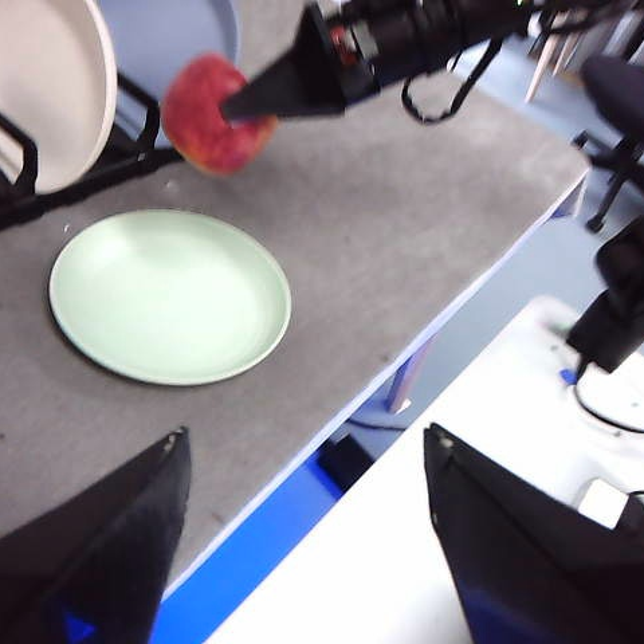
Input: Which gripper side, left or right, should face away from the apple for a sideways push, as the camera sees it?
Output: Right
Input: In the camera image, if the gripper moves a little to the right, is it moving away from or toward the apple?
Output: Away from
